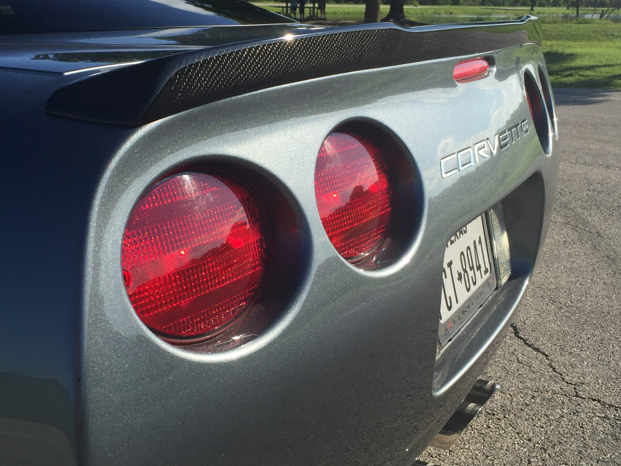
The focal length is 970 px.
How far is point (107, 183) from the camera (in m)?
0.966
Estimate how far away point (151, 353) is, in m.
0.976
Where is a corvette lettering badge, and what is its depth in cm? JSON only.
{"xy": [482, 149], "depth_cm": 137.8}
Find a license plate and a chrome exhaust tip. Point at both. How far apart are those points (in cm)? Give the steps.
License plate: pixel (466, 277), depth ~ 150.1 cm
Chrome exhaust tip: pixel (464, 413), depth ~ 155.4 cm
Gap in the image plane ~ 22.1 cm
Depth gap = 155.4 - 150.1 = 5.3 cm
Total distance = sqrt(gap in the image plane**2 + depth gap**2) = sqrt(22.1**2 + 5.3**2) = 22.7 cm
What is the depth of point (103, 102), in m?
0.993
